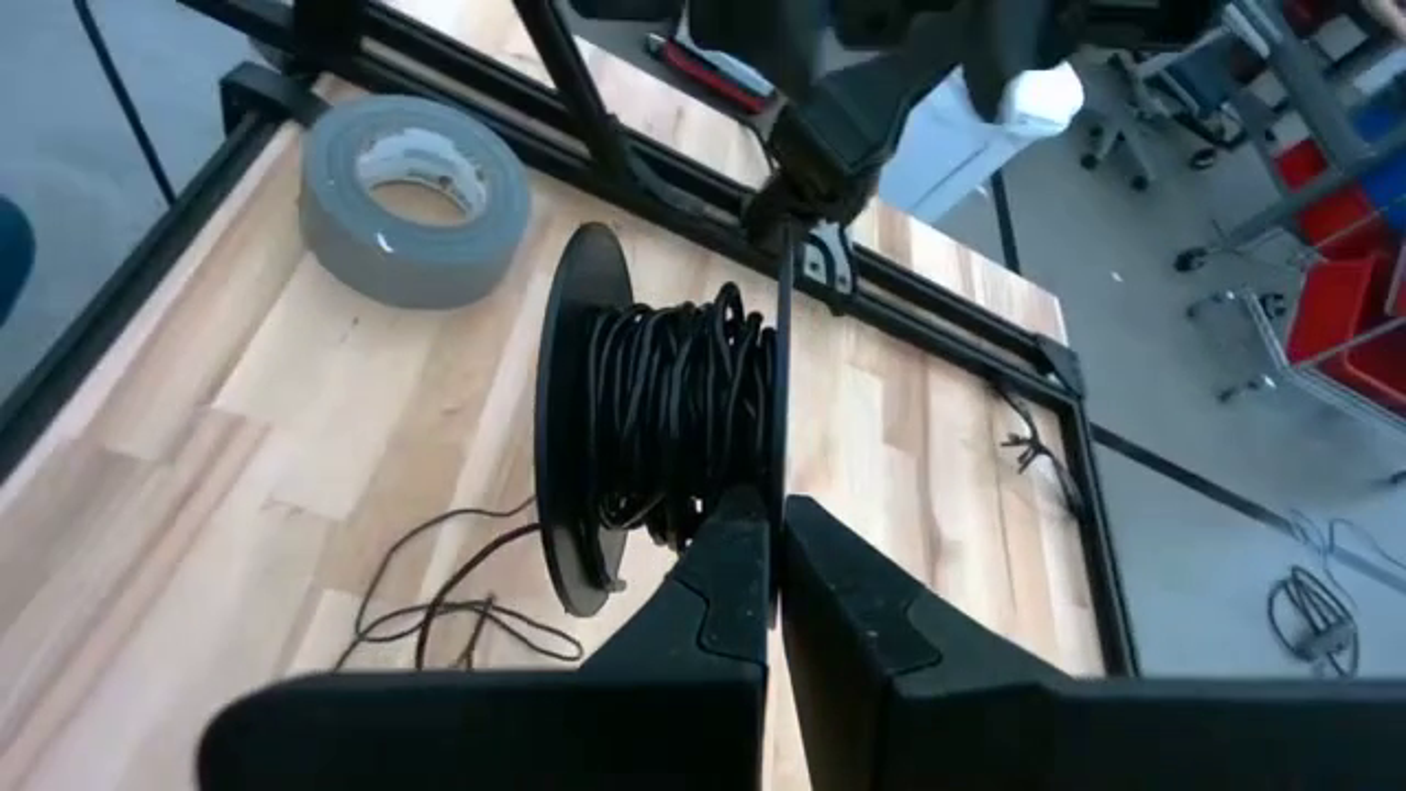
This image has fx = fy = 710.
The tape roll is approximately 12.9 centimetres in width.
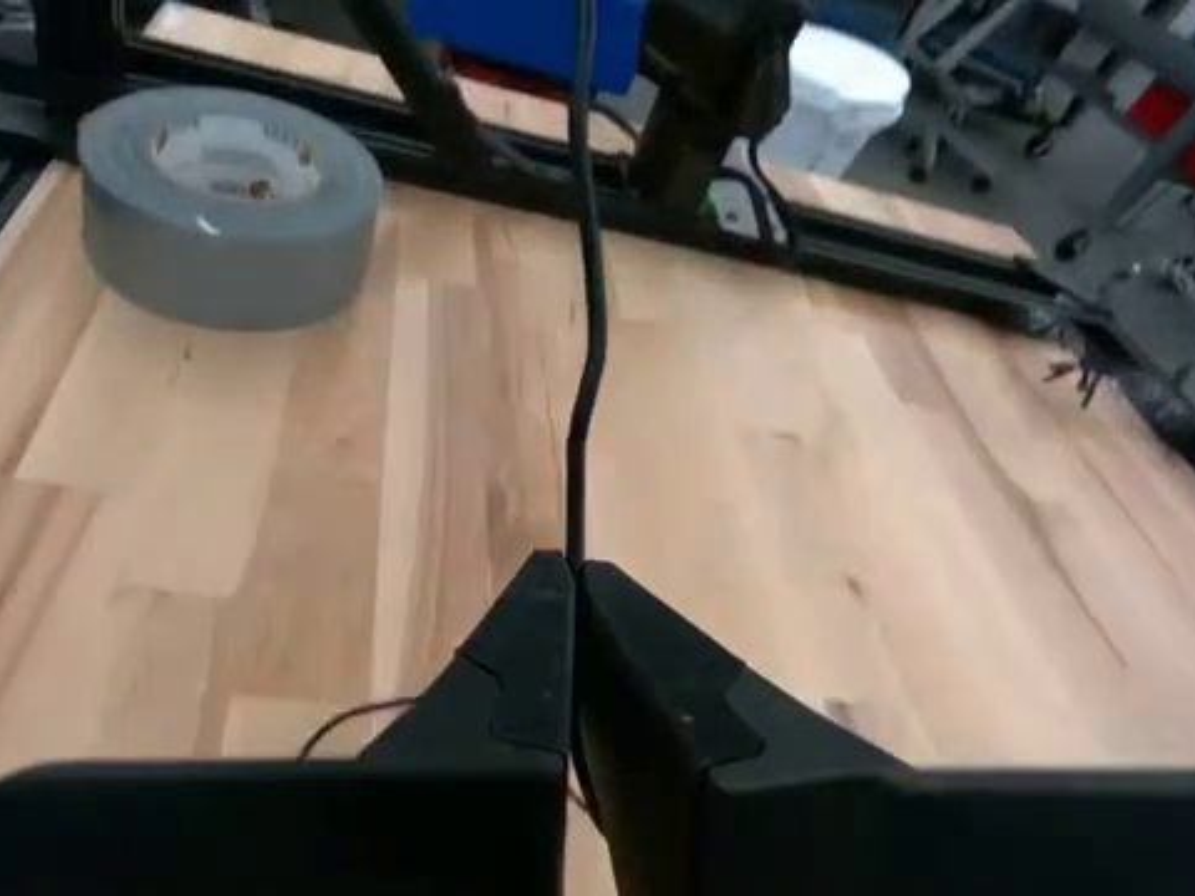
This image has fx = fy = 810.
The wide grey tape roll is approximately 12.4 centimetres in width.
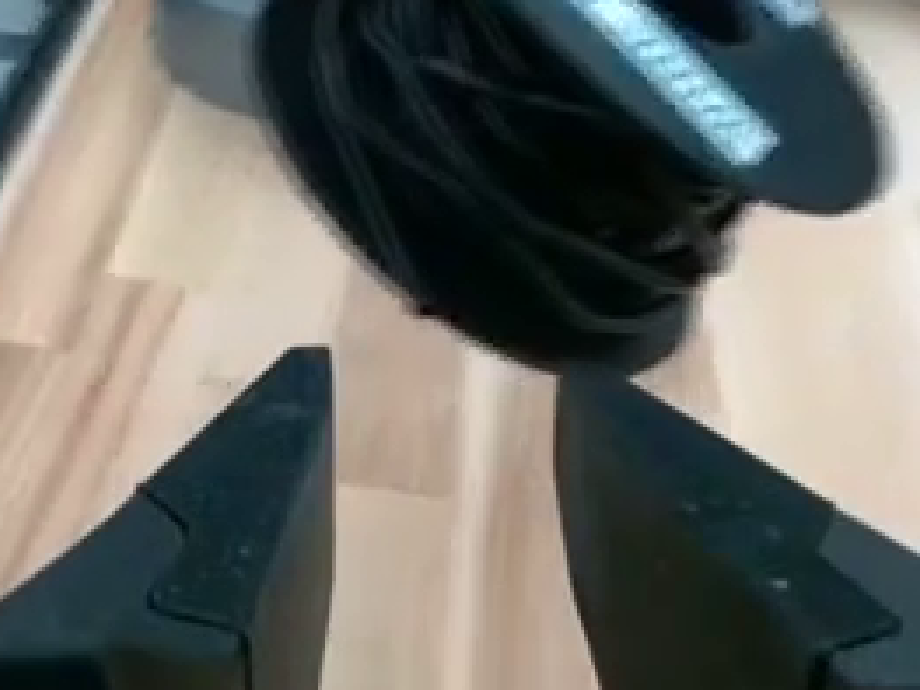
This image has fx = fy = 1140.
The black coil is approximately 2.8 centimetres in width.
